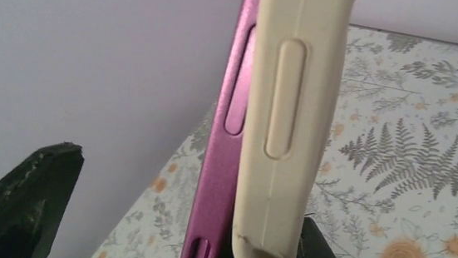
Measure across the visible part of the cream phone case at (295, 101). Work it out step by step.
True size ≈ 1.3 cm
Edge pixels: (250, 91), (333, 111)
Size in the image = √((333 − 250)² + (111 − 91)²) = 85 px
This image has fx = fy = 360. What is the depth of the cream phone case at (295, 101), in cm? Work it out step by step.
Distance = focal length × true size ÷ size in the image = 360 × 1.3 ÷ 85 = 5.5 cm
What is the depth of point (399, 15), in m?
0.502
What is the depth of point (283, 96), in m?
0.051
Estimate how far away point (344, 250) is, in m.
0.395
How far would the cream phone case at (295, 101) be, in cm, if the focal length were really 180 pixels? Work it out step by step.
Distance = focal length × true size ÷ size in the image = 180 × 1.3 ÷ 85 = 2.8 cm
